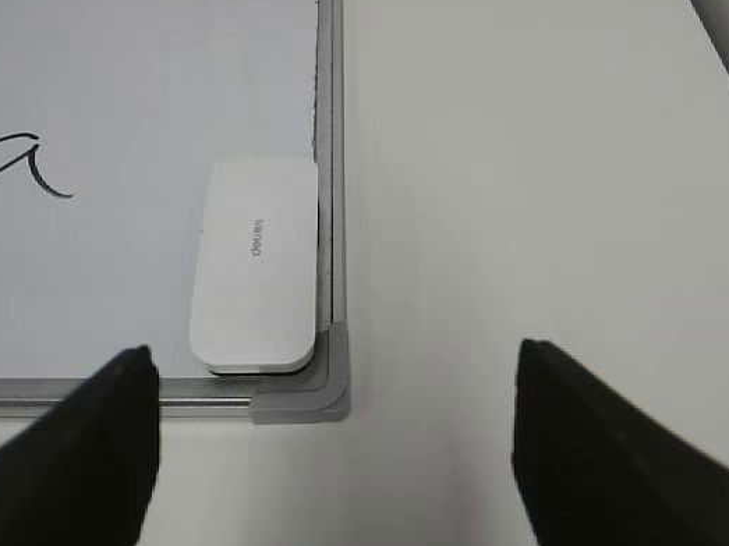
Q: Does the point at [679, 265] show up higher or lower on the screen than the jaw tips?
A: Higher.
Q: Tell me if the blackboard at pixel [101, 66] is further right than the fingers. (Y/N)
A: N.
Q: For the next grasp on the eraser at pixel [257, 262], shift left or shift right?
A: left
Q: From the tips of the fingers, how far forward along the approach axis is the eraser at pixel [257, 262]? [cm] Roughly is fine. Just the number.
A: 21
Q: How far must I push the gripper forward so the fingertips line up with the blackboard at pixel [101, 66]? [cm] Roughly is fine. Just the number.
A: 38
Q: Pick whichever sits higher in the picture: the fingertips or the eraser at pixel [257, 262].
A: The eraser at pixel [257, 262].
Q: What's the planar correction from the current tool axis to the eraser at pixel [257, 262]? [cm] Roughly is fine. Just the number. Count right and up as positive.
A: -4, -8
